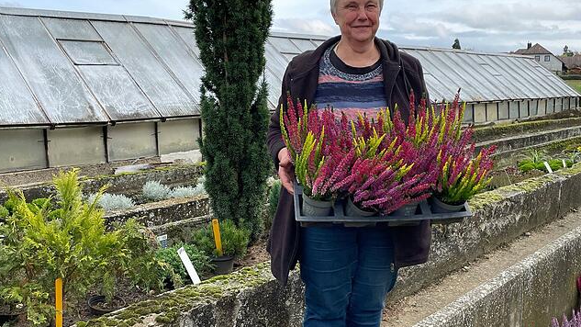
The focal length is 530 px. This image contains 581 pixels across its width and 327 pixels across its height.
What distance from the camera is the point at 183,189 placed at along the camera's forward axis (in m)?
5.38

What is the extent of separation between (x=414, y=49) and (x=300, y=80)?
52.7ft

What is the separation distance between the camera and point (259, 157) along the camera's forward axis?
14.3 ft

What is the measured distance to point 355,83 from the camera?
2124 mm

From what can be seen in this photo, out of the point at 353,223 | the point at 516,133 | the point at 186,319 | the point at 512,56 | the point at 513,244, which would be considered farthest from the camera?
the point at 512,56

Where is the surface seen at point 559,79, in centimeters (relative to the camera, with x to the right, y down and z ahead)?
(1096, -343, 2153)

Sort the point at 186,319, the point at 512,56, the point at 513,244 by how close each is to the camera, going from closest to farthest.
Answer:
the point at 186,319 → the point at 513,244 → the point at 512,56

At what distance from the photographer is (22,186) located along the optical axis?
5.32 meters

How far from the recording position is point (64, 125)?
7.37m

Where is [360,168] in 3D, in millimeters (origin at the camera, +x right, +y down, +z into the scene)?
(237, 17, 1801)

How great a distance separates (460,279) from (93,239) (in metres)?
2.94

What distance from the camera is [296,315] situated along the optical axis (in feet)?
10.2

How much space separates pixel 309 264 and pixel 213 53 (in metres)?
2.62

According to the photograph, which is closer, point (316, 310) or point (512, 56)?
point (316, 310)

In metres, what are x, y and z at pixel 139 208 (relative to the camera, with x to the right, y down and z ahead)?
(-1.24, 0.37, 4.36)

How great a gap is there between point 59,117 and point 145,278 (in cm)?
529

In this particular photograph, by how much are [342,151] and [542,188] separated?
4.55 meters

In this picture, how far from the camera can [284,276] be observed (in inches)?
84.3

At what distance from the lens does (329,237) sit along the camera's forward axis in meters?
2.04

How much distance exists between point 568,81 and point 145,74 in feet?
133

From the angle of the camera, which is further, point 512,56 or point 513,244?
point 512,56

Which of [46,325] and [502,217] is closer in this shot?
[46,325]

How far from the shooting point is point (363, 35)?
2021 mm
